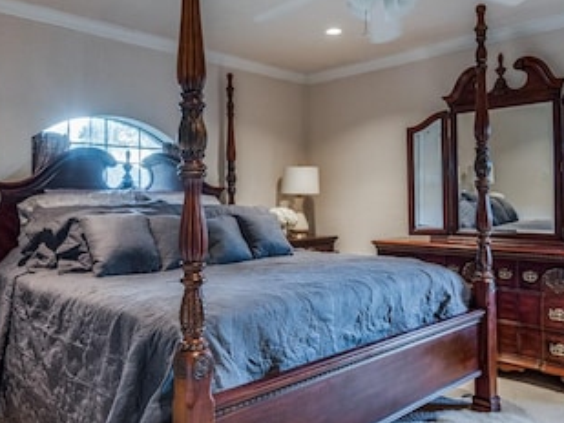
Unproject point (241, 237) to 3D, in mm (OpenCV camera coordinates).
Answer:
(-268, 171, 3585)

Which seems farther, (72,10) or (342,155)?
(342,155)

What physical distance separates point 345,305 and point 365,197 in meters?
2.95

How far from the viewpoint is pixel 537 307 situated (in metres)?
3.65

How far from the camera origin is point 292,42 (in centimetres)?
455

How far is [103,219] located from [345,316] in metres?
1.51

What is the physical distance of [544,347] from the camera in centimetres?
361

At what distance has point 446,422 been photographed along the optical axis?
10.00 ft

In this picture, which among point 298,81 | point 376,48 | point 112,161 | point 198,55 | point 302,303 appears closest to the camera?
point 198,55

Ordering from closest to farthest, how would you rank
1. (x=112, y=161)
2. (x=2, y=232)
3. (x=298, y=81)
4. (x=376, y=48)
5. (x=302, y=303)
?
(x=302, y=303), (x=2, y=232), (x=112, y=161), (x=376, y=48), (x=298, y=81)

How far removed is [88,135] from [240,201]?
1.54 m

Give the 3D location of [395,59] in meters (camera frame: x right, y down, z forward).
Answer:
(1.03, -1.40, 4.98)

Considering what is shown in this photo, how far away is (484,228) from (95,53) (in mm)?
2984

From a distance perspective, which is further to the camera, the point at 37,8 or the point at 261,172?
the point at 261,172

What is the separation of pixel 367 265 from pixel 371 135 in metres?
2.41

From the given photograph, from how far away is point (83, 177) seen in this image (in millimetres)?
3823

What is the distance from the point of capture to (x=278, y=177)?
17.9 ft

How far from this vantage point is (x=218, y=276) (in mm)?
2815

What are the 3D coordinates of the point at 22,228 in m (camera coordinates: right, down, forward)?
(-1.64, 0.11, 3.40)

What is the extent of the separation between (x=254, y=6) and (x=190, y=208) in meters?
2.37

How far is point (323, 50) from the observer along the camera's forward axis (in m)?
4.80

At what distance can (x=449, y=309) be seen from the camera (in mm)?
3066

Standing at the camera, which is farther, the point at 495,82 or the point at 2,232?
the point at 495,82
